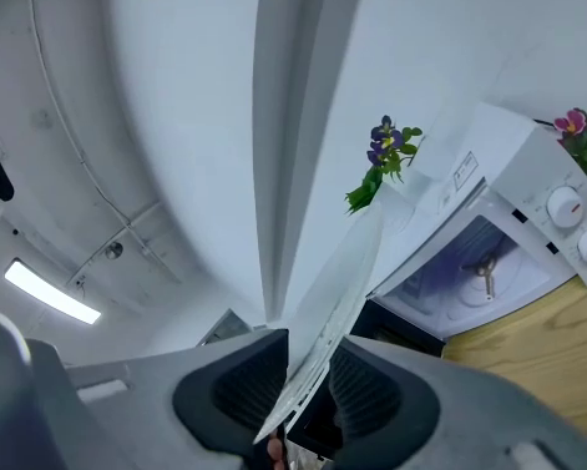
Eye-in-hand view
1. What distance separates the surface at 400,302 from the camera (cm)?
39.0 cm
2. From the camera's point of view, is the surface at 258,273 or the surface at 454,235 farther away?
the surface at 258,273
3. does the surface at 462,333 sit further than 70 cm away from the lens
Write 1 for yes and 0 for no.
0
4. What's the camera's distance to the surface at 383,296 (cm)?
38.5 cm
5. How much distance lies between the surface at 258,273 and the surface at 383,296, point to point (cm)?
99.0 cm
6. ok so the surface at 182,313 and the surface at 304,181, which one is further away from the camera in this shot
the surface at 182,313
